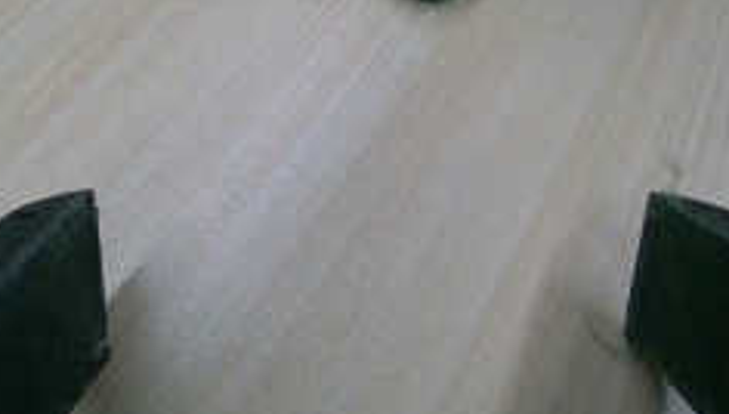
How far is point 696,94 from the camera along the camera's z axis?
12.9 centimetres

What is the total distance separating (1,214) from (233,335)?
0.04m

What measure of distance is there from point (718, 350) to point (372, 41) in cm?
8.0

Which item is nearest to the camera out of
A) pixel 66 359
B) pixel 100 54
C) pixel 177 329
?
pixel 66 359

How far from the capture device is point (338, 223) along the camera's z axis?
11.2cm

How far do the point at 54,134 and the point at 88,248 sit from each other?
4.4 centimetres

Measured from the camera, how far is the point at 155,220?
10.9 centimetres

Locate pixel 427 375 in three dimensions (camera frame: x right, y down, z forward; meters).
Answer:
(0.009, 0.025, 0.102)

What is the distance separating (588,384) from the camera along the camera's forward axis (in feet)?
0.34

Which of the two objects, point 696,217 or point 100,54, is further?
point 100,54

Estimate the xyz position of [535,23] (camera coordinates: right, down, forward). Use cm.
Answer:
(3.3, -3.6, 13.4)

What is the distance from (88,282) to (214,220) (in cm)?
3.1

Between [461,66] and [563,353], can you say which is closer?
[563,353]

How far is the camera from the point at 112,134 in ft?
0.38

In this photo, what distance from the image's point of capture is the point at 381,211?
0.11 metres

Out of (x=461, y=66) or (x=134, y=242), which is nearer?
(x=134, y=242)

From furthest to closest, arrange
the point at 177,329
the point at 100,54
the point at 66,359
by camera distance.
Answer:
the point at 100,54 > the point at 177,329 > the point at 66,359

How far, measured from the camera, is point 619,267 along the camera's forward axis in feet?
0.37

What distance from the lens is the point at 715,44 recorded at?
13.5cm

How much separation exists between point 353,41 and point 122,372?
0.07 meters

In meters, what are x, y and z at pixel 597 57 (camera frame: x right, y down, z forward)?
(0.044, -0.029, 0.132)

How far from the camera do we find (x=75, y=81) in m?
0.12
